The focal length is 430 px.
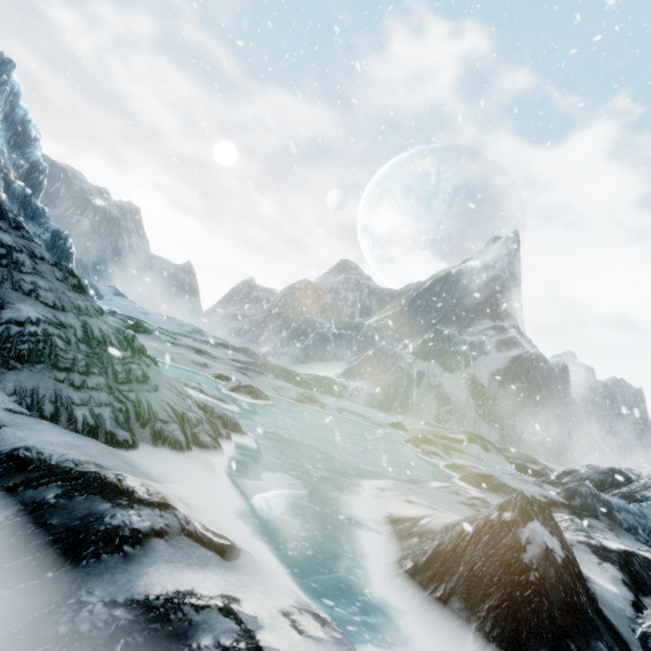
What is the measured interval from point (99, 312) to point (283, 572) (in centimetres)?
336

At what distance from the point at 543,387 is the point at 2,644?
148 feet

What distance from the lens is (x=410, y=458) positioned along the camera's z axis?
8.85m

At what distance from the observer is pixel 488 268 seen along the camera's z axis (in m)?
65.6

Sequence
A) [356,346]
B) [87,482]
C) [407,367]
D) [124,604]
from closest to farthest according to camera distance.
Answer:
[124,604] < [87,482] < [407,367] < [356,346]

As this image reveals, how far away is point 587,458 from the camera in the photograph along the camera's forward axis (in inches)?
1446

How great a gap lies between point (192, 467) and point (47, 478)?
3.98 feet

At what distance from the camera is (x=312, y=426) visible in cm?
969

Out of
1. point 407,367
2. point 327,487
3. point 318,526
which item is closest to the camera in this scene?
point 318,526

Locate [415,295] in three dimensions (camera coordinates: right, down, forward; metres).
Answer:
(13.69, -4.37, 63.97)

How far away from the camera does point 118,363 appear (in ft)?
11.0

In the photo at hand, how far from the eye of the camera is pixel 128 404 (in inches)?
117

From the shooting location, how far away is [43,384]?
2.59m

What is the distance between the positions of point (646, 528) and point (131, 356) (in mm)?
6758

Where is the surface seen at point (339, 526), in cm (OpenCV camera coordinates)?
(11, 144, 301)

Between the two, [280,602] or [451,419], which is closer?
[280,602]

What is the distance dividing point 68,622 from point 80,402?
69.3 inches

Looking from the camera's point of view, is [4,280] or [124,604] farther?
[4,280]

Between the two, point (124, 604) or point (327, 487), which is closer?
point (124, 604)

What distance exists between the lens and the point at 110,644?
3.53 feet

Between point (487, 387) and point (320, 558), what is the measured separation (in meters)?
40.6

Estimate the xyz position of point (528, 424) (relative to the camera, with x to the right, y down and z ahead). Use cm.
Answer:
(1820, 894, 3732)

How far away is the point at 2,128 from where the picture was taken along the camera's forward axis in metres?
30.6
